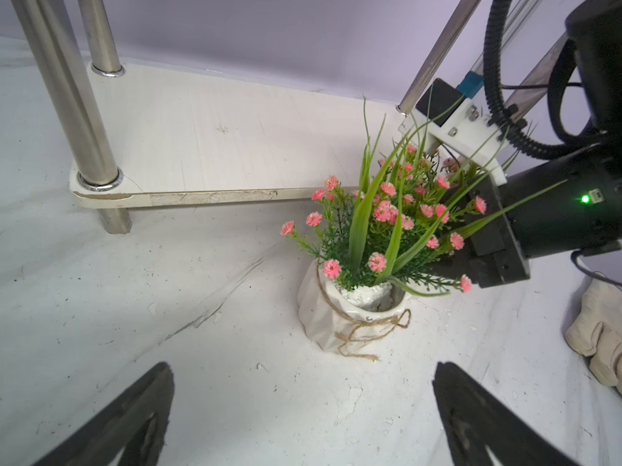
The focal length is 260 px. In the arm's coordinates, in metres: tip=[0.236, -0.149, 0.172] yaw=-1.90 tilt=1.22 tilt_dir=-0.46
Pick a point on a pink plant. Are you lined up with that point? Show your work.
Pink plant: at (345, 318)
Spot straight below the gripper: (244, 431)
Gap right in the image ≈ 0.067 m
Gap up in the image ≈ 0.070 m
Image right, in the arm's axes = (cos(yaw), sin(yaw)) = (cos(-1.90), sin(-1.90)) = (-0.323, -0.946)
Image up, in the arm's axes = (-sin(yaw), cos(yaw)) = (0.946, -0.323)
Move = gap right × image right + gap up × image up = 0.067 × (-0.323, -0.946) + 0.070 × (0.946, -0.323) = (0.045, -0.086) m
Goal = tip + move = (0.236, -0.149) + (0.045, -0.086) = (0.281, -0.235) m
Distance to move = √(0.045² + (-0.086)²) = 0.097 m
Lined up (within 0.02 m)? 0.097 ≥ 0.02, so no
